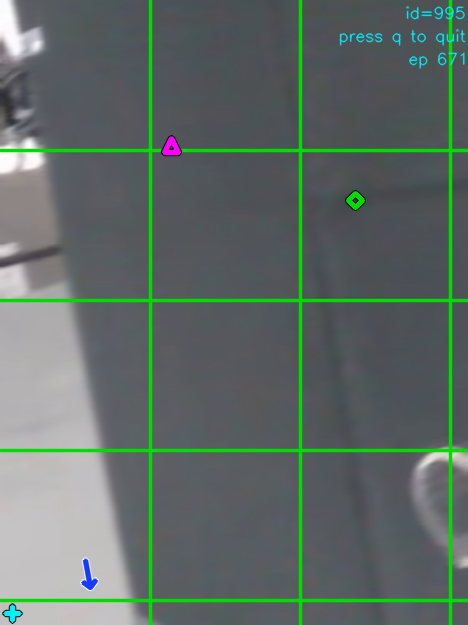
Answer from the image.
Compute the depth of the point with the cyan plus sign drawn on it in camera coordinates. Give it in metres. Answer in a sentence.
The depth of the point with the cyan plus sign drawn on it is 1.851 m.

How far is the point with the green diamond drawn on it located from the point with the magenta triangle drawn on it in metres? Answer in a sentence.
distance from the point with the green diamond drawn on it to the point with the magenta triangle drawn on it is roughly 0.185 m

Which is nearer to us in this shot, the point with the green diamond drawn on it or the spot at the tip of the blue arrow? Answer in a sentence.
Of the point with the green diamond drawn on it and the spot at the tip of the blue arrow, the one in front from the camera's view is the point with the green diamond drawn on it.

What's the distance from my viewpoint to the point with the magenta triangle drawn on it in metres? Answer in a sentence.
The camera's distance to the point with the magenta triangle drawn on it comes out to 0.712 m.

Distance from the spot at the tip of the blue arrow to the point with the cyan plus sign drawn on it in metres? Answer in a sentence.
The Euclidean distance from the point with the cyan plus sign drawn on it to the spot at the tip of the blue arrow measures 0.148 m.

